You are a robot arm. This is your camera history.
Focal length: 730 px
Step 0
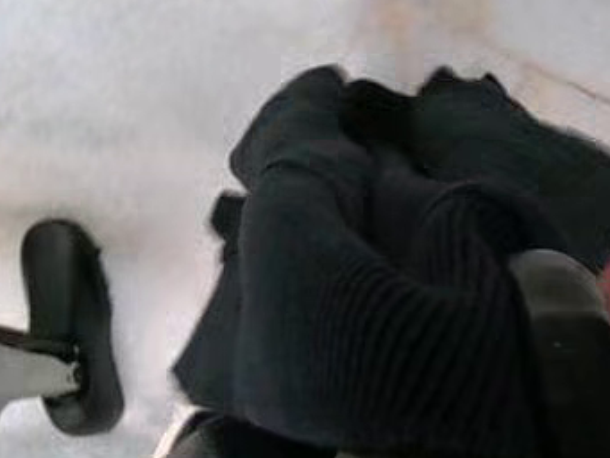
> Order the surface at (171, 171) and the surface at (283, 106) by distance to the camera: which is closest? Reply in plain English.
The nearer to the camera, of the surface at (171, 171) and the surface at (283, 106), is the surface at (283, 106).
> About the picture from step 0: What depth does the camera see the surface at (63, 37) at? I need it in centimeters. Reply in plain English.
The picture puts the surface at (63, 37) at a depth of 65.5 centimetres.
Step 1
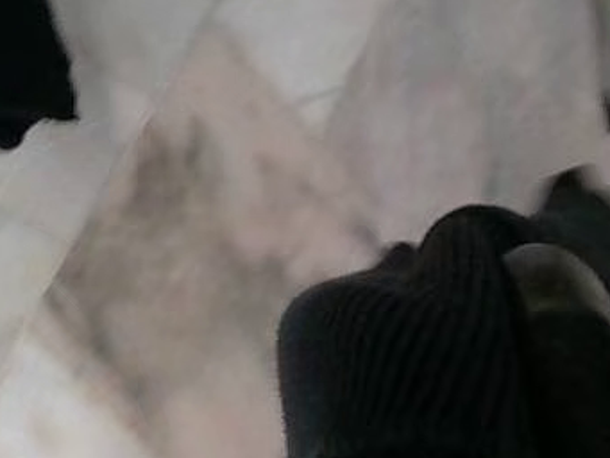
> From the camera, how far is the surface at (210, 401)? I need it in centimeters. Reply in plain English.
The camera's distance to the surface at (210, 401) comes out to 67.7 centimetres.
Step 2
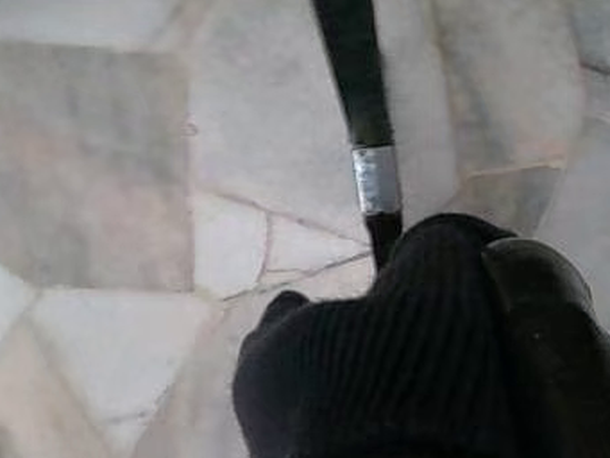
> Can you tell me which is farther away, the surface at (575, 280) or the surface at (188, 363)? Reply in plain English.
Comparing how far the surface at (575, 280) and the surface at (188, 363) are from the camera, the farther is the surface at (188, 363).
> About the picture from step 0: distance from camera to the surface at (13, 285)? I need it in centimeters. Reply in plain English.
The estimated depth of the surface at (13, 285) from the camera is 66.3 centimetres.
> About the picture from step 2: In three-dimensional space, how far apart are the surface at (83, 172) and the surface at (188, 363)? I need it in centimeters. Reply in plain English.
From the surface at (83, 172) to the surface at (188, 363) it is 22.2 centimetres.
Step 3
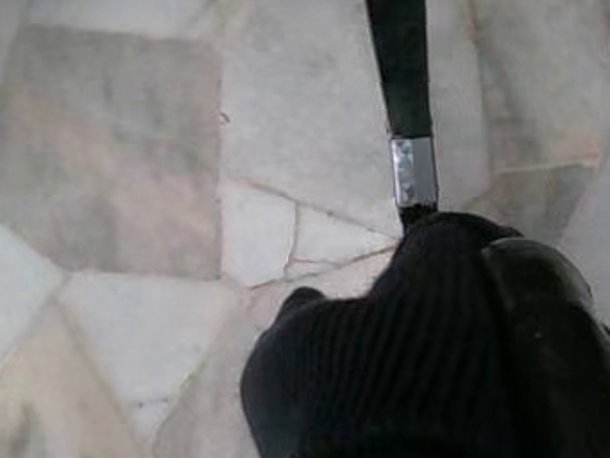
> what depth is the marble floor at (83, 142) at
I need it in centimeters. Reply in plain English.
The range from the camera to the marble floor at (83, 142) is 75.7 centimetres.
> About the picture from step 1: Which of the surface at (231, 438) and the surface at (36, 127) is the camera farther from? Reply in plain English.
Comparing the surface at (36, 127) and the surface at (231, 438), the more distant object is the surface at (36, 127).
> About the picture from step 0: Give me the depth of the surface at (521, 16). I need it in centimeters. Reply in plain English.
The camera's distance to the surface at (521, 16) comes out to 62.3 centimetres.
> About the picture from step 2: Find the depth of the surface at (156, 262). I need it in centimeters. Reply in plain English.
Relative to the camera, the surface at (156, 262) sits at a depth of 70.8 centimetres.
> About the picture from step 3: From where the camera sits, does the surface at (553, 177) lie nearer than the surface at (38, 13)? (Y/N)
Y
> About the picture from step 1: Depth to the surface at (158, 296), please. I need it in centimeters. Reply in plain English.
Seen from the camera, the surface at (158, 296) lies at a depth of 70.8 centimetres.
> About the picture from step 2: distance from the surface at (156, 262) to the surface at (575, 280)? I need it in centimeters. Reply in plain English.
A string stretched from the surface at (156, 262) to the surface at (575, 280) would measure 65.2 centimetres.
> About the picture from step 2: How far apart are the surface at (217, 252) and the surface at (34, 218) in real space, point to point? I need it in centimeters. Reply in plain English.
distance from the surface at (217, 252) to the surface at (34, 218) is roughly 19.1 centimetres
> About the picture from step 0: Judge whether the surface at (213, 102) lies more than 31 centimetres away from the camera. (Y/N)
Y
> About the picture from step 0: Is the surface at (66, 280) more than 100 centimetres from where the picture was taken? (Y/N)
N
